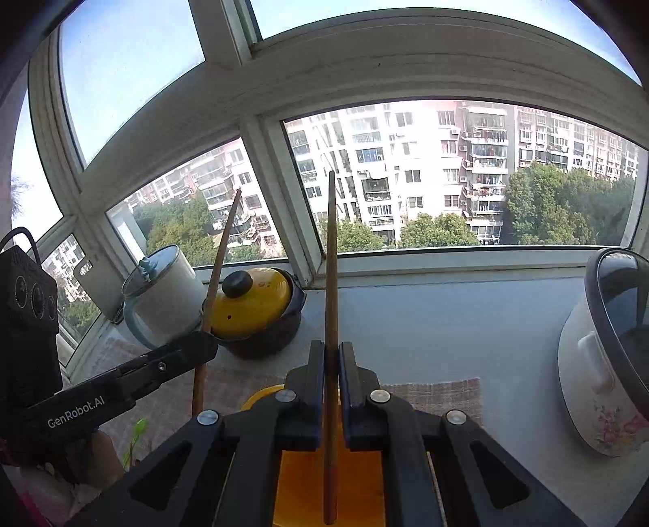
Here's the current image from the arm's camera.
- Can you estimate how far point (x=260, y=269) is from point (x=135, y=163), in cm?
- About 37.9 cm
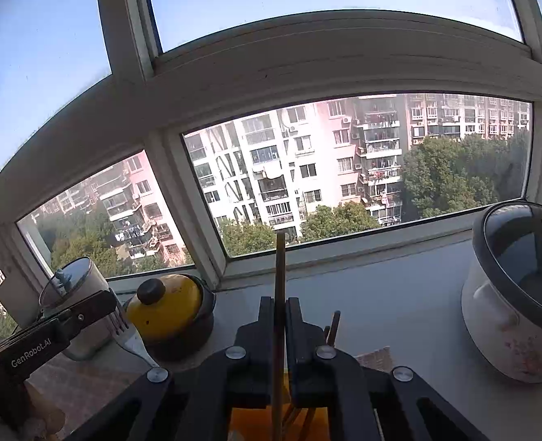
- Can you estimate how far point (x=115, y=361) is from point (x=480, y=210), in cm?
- About 88.7 cm
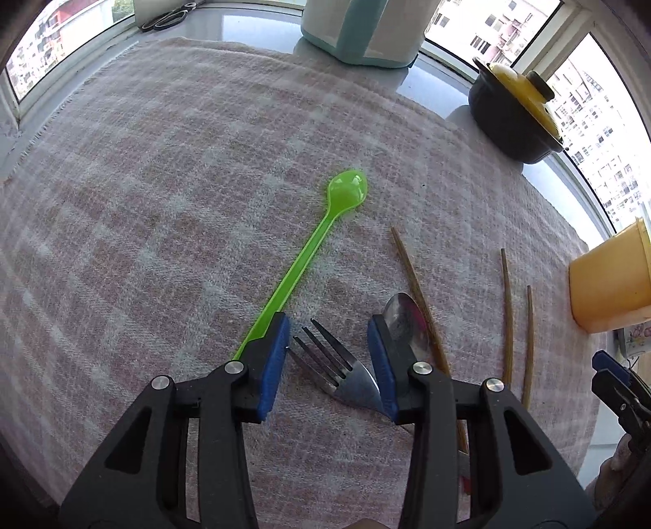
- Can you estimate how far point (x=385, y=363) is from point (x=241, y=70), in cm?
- About 27.0 cm
